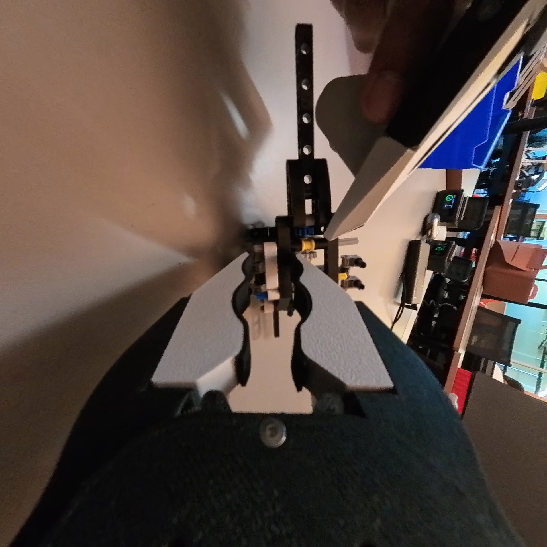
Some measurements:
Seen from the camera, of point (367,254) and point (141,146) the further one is point (367,254).
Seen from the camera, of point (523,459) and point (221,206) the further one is point (523,459).
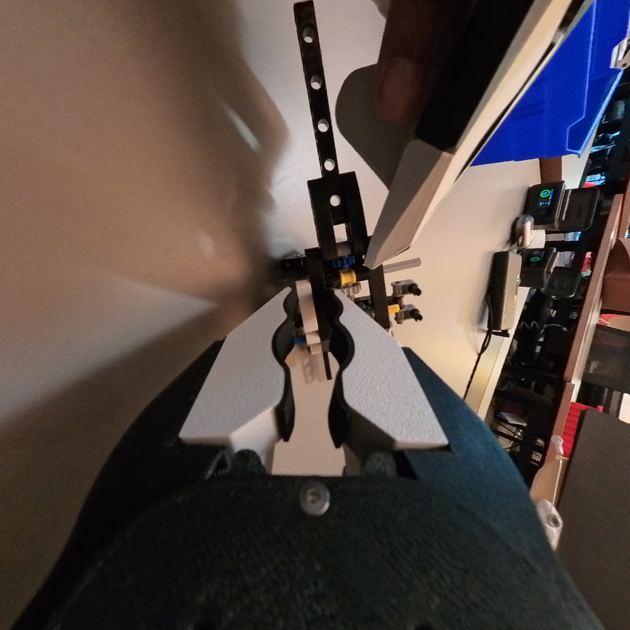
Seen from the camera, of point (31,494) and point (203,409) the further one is point (31,494).
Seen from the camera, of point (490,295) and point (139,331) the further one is point (490,295).
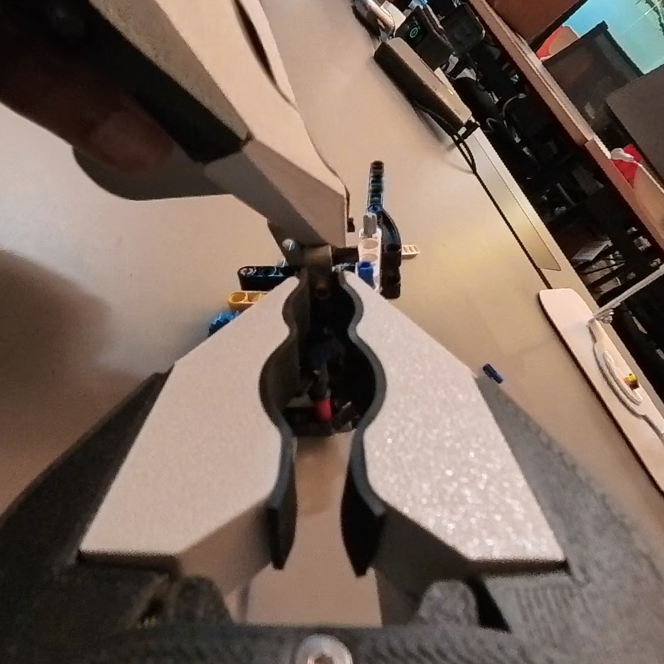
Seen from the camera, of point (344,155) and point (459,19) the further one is point (459,19).
